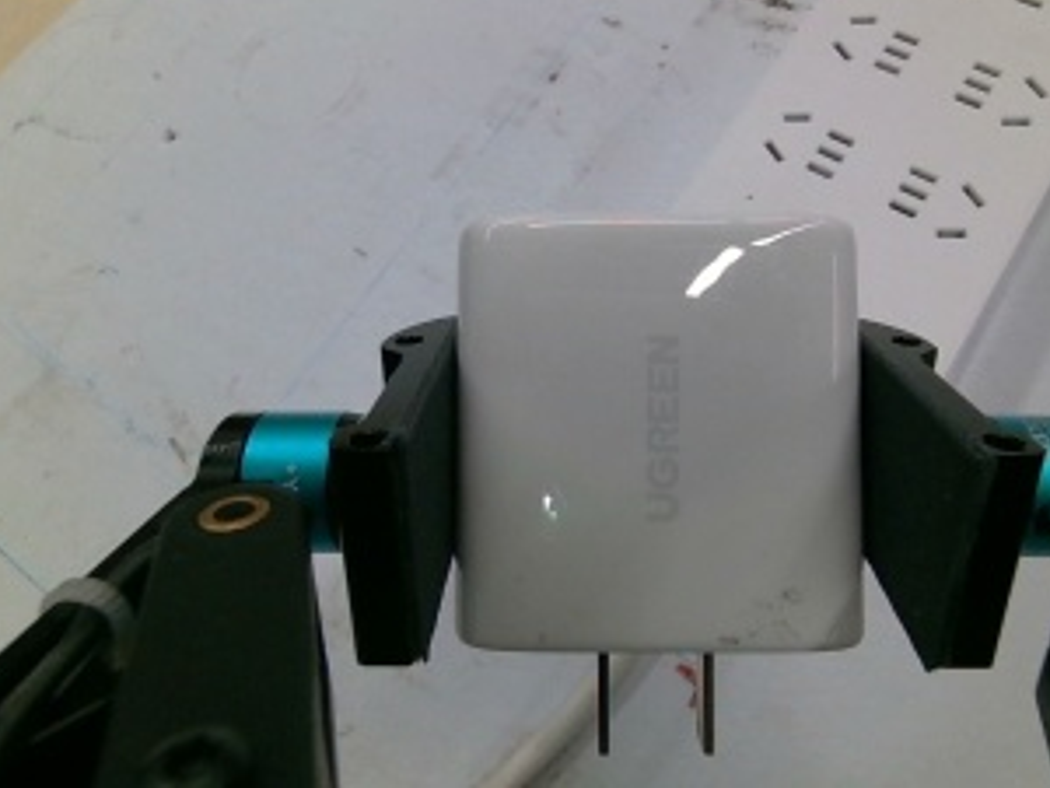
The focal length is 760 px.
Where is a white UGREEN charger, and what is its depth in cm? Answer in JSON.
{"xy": [659, 334], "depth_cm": 7.7}
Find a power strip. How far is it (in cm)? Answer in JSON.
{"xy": [904, 131], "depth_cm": 21.8}
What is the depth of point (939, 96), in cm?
22.1
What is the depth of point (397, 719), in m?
0.207
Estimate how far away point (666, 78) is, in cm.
27.1
